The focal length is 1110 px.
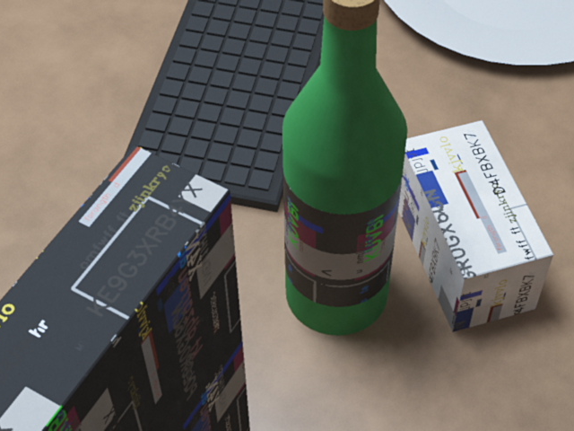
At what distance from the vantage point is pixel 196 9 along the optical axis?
38.42 inches

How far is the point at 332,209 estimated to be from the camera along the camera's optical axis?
2.231 feet

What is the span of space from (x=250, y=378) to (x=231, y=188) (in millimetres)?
159

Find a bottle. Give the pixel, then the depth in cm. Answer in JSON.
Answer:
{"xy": [342, 179], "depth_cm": 65.4}

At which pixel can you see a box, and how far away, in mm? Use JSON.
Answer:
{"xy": [471, 226], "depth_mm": 770}

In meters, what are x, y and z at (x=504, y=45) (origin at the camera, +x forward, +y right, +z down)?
(0.954, 0.187, -0.146)

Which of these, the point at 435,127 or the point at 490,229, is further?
the point at 435,127

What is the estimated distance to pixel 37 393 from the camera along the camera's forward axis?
0.472 m

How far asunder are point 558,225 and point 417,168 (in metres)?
0.137

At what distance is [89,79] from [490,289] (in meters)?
0.396

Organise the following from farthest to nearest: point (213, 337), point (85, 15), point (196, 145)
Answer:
point (85, 15)
point (196, 145)
point (213, 337)

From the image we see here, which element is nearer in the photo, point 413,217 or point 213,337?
point 213,337

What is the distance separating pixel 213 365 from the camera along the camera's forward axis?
24.60 inches

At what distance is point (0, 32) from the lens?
0.985 m

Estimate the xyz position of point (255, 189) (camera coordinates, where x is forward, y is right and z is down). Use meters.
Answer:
(0.864, -0.025, -0.020)

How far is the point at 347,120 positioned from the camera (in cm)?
63.4

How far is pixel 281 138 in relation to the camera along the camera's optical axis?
0.890 meters

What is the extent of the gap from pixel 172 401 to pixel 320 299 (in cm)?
20.1

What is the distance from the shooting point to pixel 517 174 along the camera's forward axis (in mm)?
888
